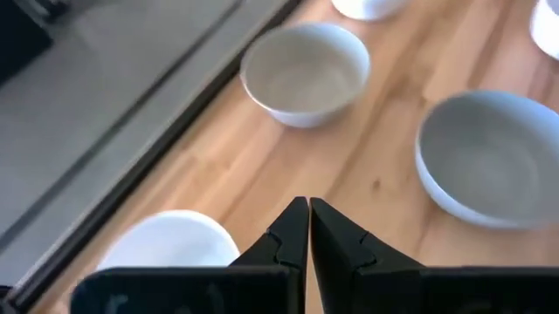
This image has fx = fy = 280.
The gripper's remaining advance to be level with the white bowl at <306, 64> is 39 cm.
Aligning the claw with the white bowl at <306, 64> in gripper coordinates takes 3 cm to the right and 5 cm up.
